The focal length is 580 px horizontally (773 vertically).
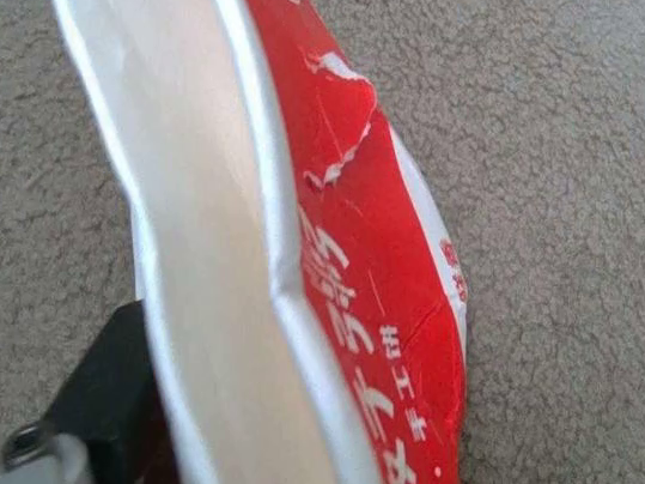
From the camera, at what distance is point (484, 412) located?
154 millimetres

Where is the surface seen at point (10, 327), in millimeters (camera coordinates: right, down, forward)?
(-75, 16, 152)

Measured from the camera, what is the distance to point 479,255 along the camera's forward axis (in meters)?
0.17

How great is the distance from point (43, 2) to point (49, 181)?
0.05m

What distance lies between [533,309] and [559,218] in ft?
0.09

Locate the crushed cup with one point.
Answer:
(306,304)

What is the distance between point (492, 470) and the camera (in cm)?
14.9

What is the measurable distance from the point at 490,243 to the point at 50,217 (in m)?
0.12

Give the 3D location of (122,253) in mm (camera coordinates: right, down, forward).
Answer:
(-52, 2, 162)

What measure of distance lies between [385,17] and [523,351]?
9.8 cm

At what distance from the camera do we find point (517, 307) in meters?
0.17

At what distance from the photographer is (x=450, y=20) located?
20.3 cm

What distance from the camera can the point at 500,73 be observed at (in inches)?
7.71

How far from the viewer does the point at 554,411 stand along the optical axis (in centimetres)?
15.5

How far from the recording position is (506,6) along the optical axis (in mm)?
207
